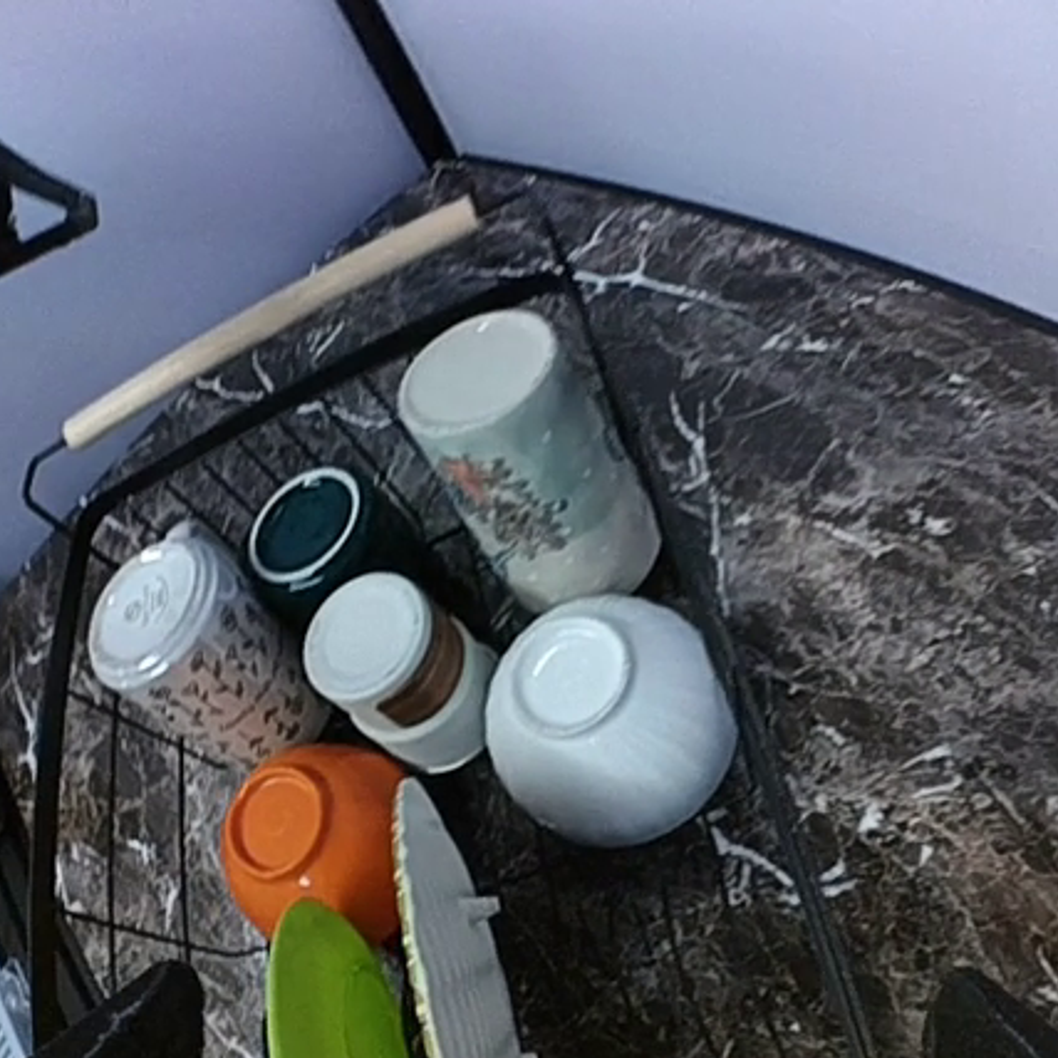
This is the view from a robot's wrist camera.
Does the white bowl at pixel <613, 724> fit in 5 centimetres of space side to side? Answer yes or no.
No.
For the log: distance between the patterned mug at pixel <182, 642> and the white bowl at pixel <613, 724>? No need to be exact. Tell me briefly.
20 centimetres
